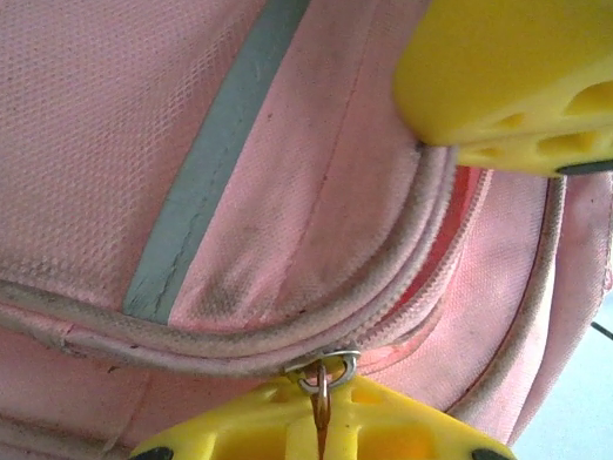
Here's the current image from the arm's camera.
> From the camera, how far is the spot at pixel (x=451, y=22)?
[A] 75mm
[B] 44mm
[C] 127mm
[A]
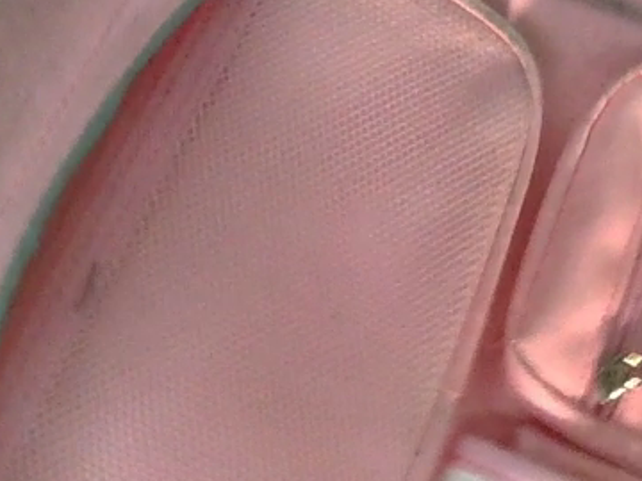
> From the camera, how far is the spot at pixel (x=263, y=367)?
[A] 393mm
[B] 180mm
[B]
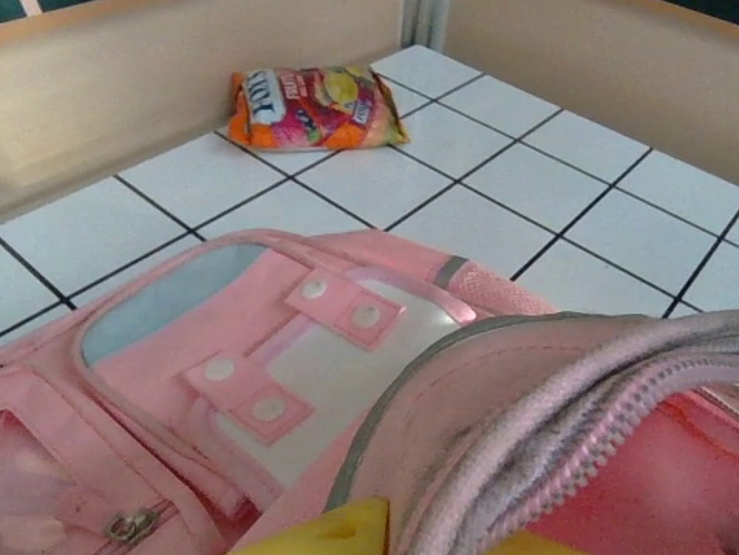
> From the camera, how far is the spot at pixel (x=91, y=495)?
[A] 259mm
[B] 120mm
[A]
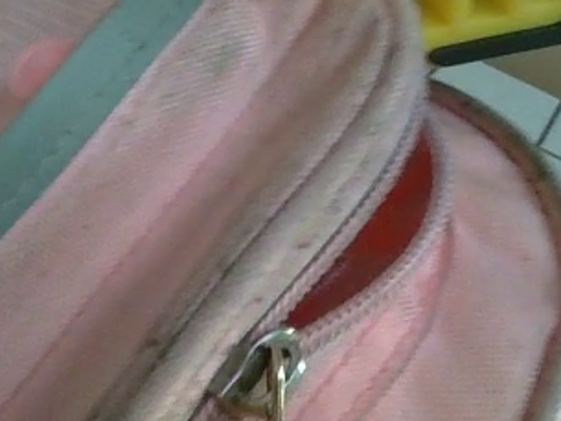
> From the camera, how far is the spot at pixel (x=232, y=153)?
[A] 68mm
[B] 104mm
[B]
